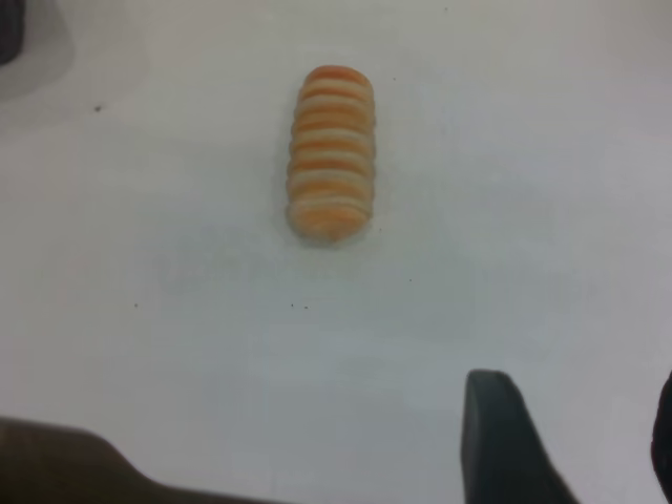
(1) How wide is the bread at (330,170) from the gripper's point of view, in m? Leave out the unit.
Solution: 0.060
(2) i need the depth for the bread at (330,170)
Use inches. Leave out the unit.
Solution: 17.5
